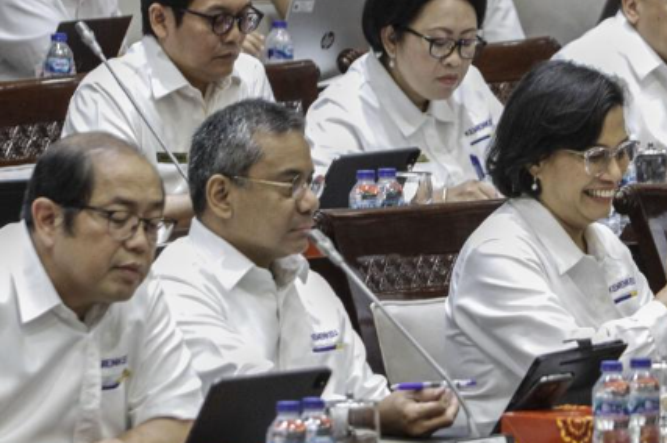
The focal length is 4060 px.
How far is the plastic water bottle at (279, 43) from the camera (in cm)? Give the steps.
Endpoints: (279, 19), (279, 62)
Real size ~ 12.8 cm
Size in the image = 62 - 19 = 43 px
Distance from the camera = focal length * real size / size in the image = 4060 * 12.8 / 43 = 1208.6 cm
